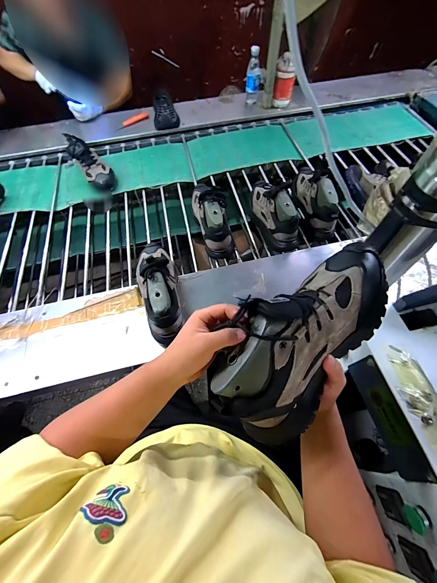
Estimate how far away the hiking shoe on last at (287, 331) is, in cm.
36.4
